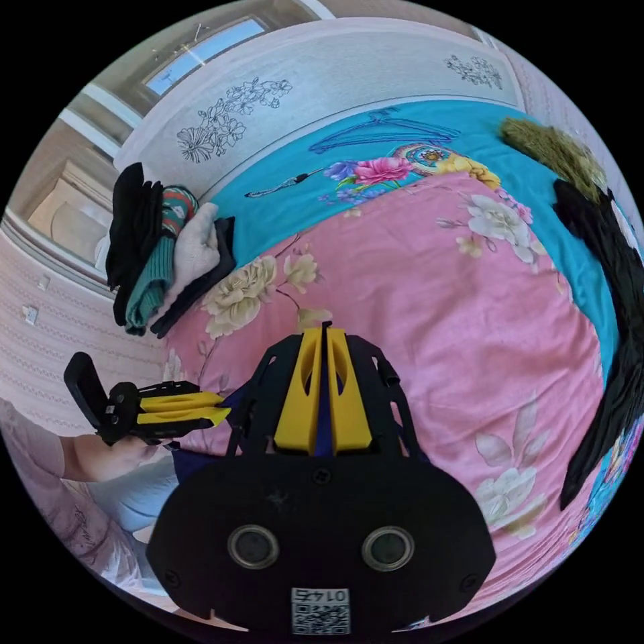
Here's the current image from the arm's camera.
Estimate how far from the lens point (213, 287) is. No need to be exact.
13 in
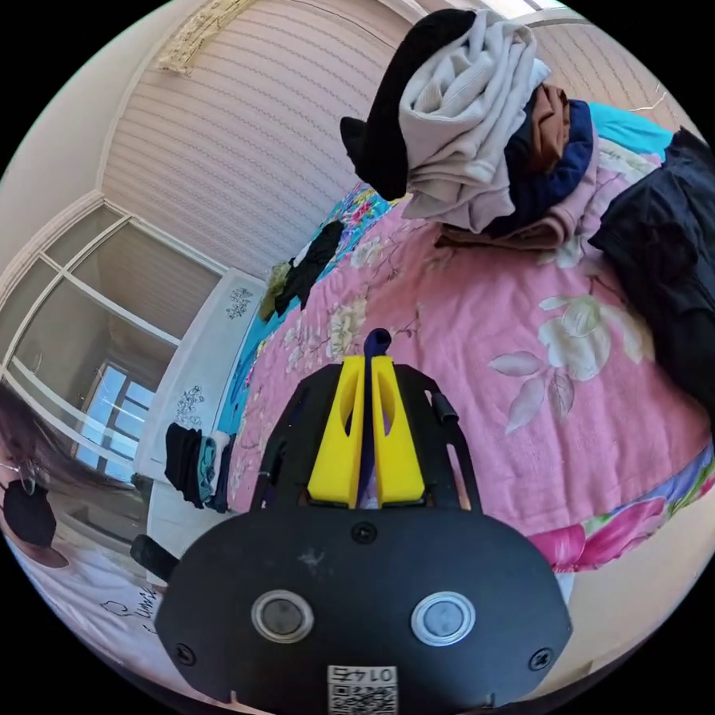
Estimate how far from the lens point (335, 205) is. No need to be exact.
59 in
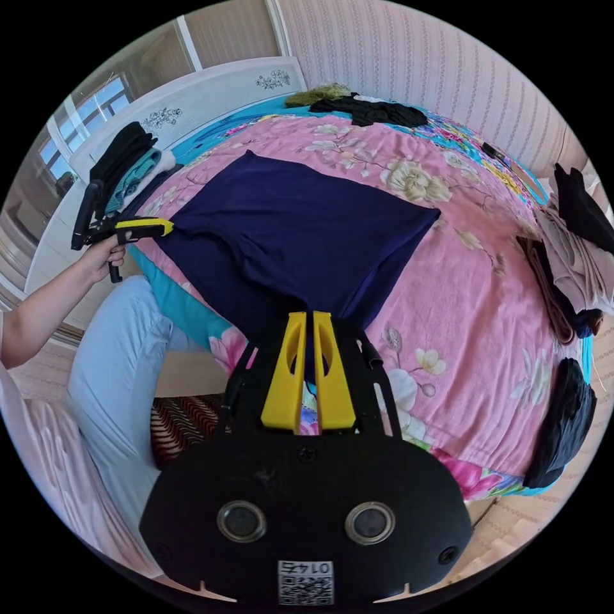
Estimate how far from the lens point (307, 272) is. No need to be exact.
8 in
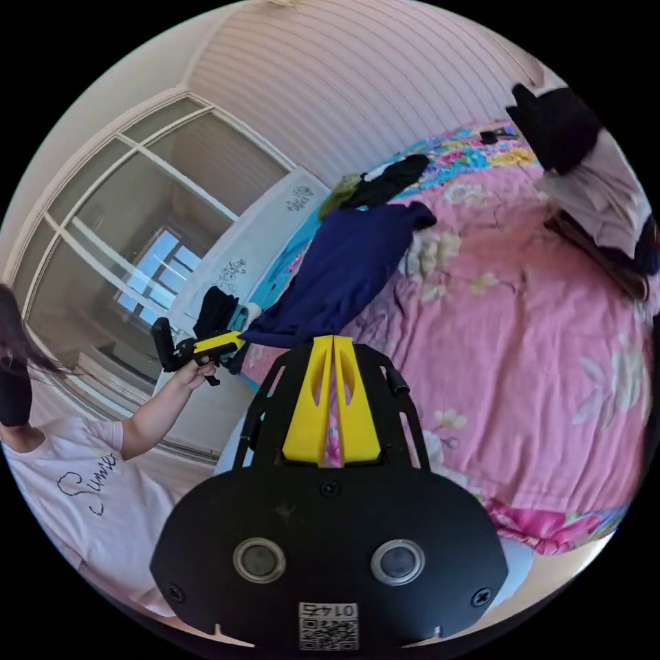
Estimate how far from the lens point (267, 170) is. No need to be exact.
57 in
